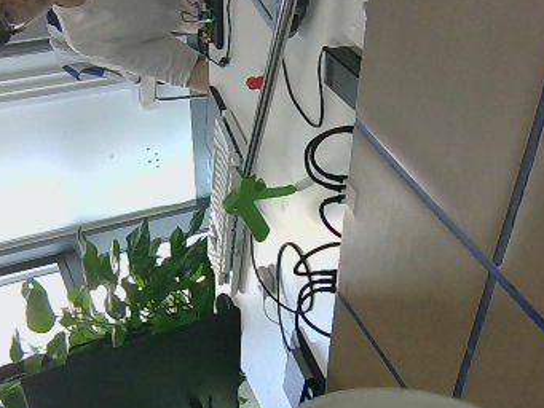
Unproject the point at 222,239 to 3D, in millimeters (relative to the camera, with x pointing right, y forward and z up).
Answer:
(-99, 1507, -73)

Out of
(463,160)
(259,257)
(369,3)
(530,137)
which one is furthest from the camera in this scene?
(259,257)

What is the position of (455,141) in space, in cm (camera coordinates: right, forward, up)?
(14.8, 59.3, 5.1)

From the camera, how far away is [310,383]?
1.215 meters

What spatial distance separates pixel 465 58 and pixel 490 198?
0.357 ft

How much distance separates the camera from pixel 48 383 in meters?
1.021

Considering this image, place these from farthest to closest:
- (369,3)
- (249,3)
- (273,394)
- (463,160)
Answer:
(273,394) → (249,3) → (369,3) → (463,160)

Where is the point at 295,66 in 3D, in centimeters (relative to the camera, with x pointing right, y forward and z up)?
(3.4, 103.6, 19.0)

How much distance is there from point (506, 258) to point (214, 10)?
862 mm

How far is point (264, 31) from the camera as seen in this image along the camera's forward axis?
43.00 inches

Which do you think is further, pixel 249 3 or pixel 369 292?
pixel 249 3

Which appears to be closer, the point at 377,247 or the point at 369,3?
the point at 369,3

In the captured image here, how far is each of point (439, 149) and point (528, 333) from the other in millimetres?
169

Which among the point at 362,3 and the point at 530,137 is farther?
the point at 362,3

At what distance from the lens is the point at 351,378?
92.2 cm

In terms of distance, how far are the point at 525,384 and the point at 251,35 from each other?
0.744 metres

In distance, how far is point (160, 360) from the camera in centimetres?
109.2

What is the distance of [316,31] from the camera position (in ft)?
3.127

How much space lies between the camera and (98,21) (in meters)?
1.628

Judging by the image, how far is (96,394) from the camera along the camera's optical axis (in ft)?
3.537

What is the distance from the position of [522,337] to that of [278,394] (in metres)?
0.959

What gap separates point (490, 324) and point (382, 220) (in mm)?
179

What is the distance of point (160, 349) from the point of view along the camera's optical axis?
107.8 cm
